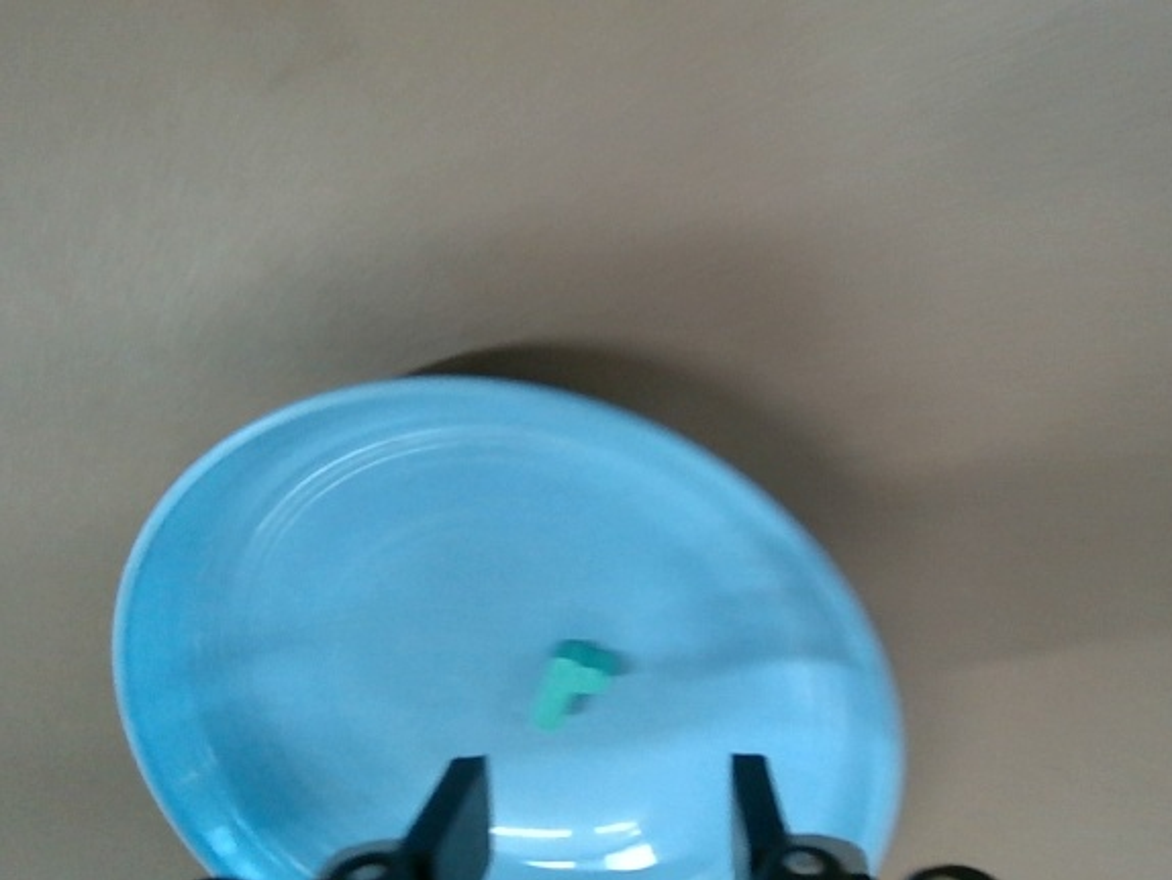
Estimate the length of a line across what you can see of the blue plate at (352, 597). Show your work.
True span ≈ 18.9 cm
Opposite edges: (117, 677), (891, 677)
Span in pixels = 891 - 117 = 774 px
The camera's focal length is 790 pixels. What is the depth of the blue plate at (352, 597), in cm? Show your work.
Depth = focal length × true span / span in pixels = 790 × 18.9 / 774 = 19.3 cm
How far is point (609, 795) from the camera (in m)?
0.220
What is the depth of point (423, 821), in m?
0.132
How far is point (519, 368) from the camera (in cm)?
18.2
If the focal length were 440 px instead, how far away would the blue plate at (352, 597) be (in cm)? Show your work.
Depth = focal length × true span / span in pixels = 440 × 18.9 / 774 = 10.7 cm
